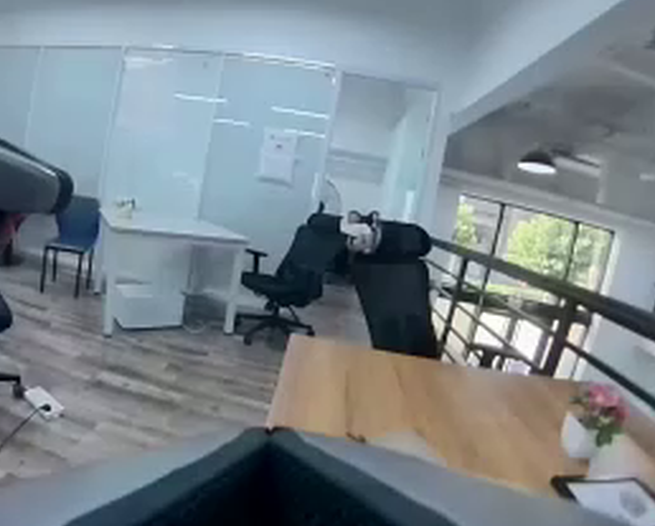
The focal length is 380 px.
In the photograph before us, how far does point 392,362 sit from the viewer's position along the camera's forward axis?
956mm

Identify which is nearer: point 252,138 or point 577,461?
point 577,461

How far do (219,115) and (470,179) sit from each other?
4293 millimetres

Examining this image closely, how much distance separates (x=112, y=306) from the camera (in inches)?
91.56

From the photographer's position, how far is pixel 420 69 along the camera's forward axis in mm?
3265

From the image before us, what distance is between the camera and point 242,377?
2238 millimetres

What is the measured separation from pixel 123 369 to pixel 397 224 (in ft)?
5.484

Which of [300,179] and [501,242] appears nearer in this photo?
[300,179]

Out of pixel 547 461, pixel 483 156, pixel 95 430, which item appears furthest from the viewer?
pixel 483 156

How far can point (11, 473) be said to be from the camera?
0.996 meters

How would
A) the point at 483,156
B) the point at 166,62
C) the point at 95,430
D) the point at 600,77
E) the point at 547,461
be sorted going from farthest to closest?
the point at 483,156 > the point at 600,77 > the point at 166,62 > the point at 95,430 > the point at 547,461

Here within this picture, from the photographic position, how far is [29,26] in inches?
123.23

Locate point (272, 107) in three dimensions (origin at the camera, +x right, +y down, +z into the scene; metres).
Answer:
(-0.480, -1.429, 3.340)

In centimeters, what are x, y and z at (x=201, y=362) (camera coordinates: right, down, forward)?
(-77.8, 63.1, 228.6)

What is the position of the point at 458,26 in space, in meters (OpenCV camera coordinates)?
(1.258, -2.146, 3.160)

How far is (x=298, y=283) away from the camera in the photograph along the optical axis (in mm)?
2945

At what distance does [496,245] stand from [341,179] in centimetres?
390.9

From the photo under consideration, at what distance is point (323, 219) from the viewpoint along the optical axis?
10.561 feet

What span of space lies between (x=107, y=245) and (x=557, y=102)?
6.128 metres

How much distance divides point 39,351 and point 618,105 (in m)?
7.159

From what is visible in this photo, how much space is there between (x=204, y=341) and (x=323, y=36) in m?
2.847

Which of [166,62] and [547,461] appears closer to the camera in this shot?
[547,461]

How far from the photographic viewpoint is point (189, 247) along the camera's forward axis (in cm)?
339.6
